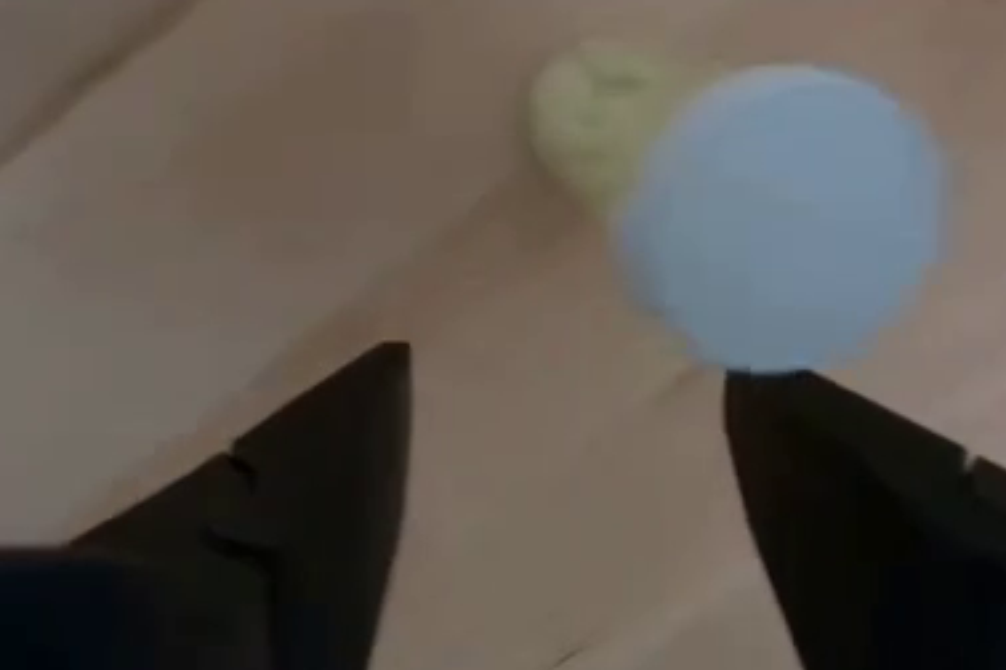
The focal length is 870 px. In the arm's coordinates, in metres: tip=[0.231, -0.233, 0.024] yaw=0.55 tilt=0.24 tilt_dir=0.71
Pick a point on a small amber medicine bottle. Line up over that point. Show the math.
Small amber medicine bottle: at (778, 219)
Spot straight below the gripper: (504, 275)
Offset right in the picture ≈ 0.006 m
Offset up in the picture ≈ 0.030 m
Picture right, in the arm's axes = (cos(yaw), sin(yaw)) = (cos(0.55), sin(0.55)) = (0.853, 0.523)
Picture up, in the arm's axes = (-sin(yaw), cos(yaw)) = (-0.523, 0.853)
Move = offset right * picture right + offset up * picture up = 0.006 * (0.853, 0.523) + 0.030 * (-0.523, 0.853) = (-0.011, 0.029) m
New position = tip + move = (0.231, -0.233) + (-0.011, 0.029) = (0.220, -0.204) m
Distance to move = sqrt((-0.011)^2 + 0.029^2) = 0.031 m
Lined up to begin with (within 0.02 m)? 0.031 >= 0.02, so no
